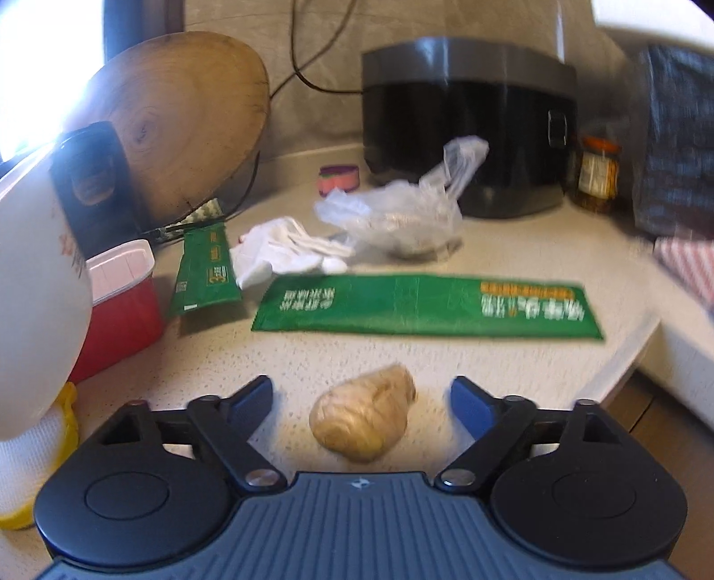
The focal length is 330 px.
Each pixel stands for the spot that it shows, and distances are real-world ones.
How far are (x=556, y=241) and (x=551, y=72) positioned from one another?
0.208 m

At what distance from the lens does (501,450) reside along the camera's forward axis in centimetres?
6.3

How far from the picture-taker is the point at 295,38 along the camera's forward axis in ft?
1.513

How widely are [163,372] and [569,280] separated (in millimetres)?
330

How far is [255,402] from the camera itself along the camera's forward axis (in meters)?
0.114

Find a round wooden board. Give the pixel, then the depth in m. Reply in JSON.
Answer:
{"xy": [187, 120], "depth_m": 0.376}

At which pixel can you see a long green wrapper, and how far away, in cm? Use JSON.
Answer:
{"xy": [424, 307], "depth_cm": 21.3}

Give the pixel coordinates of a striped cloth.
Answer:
(687, 263)

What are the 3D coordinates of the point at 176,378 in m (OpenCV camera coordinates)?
(-0.119, 0.051, 0.188)

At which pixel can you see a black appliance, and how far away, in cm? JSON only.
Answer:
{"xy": [469, 130], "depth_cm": 32.6}

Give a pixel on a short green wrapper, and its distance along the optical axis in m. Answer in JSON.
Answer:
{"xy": [205, 272], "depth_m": 0.254}

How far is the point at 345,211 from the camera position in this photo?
27.1 cm

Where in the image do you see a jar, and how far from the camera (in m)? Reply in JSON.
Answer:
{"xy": [598, 178], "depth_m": 0.377}

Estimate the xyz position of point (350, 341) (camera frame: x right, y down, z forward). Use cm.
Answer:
(-0.6, 2.6, 21.1)

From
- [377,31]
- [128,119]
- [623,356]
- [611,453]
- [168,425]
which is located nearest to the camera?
[611,453]

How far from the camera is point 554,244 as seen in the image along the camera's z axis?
319mm

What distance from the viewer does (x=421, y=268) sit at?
11.24 inches

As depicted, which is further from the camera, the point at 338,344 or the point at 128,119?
the point at 128,119

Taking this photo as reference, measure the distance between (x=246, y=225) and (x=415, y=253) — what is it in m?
0.247

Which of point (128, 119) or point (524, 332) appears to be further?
point (128, 119)

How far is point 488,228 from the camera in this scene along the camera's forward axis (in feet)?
1.178

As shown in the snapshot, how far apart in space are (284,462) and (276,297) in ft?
0.436

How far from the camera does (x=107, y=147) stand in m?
0.240
